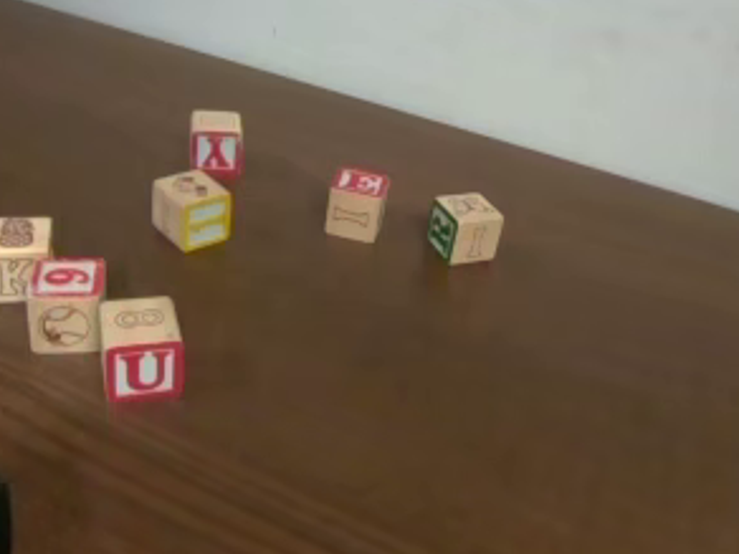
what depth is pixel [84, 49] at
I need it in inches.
About 26.0 inches from the camera.
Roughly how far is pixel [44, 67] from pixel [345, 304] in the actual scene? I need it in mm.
Looks like 350 millimeters.
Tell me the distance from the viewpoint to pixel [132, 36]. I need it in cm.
The depth is 70.5 centimeters.
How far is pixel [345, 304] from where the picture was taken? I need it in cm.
Its depth is about 42.5 centimeters.
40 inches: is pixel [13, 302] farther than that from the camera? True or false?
false
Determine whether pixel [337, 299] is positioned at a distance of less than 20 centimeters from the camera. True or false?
false
